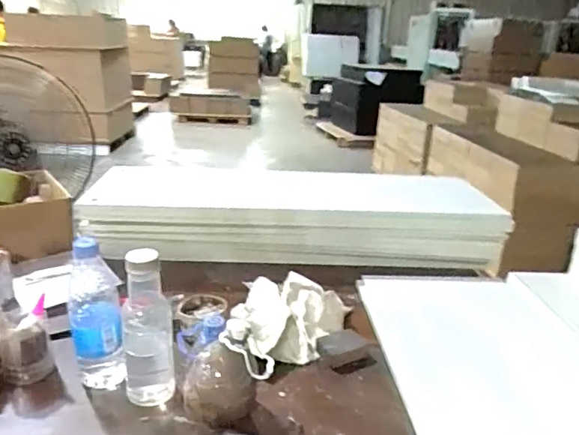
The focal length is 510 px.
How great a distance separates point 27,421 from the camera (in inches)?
25.21

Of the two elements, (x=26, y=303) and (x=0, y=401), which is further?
(x=26, y=303)

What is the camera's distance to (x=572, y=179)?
2.097m

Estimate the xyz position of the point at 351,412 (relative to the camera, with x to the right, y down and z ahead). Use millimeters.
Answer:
(83, 259, 672)

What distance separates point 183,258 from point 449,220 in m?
0.546

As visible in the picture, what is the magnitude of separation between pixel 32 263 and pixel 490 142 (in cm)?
187.7

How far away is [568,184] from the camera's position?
2110 mm

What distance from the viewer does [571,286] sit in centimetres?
170.4

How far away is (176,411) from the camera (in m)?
0.658

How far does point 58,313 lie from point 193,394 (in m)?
0.358

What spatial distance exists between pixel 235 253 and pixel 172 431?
458 millimetres

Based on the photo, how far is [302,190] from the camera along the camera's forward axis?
1.173m

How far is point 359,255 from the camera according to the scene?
3.353 feet

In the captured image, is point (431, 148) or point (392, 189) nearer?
point (392, 189)

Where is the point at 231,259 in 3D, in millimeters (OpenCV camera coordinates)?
(-123, 89, 1063)

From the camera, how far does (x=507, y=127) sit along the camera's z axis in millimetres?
2362

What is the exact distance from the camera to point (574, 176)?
2.090 metres

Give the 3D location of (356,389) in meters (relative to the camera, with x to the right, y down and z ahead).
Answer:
(0.094, 0.241, 0.708)

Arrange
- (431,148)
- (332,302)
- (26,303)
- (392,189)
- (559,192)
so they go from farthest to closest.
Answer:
(431,148)
(559,192)
(392,189)
(26,303)
(332,302)

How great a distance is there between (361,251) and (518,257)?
5.056 ft

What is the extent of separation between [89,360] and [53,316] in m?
0.183

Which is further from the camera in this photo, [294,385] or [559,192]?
[559,192]

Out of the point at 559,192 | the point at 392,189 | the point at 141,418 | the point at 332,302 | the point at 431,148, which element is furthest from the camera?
the point at 431,148
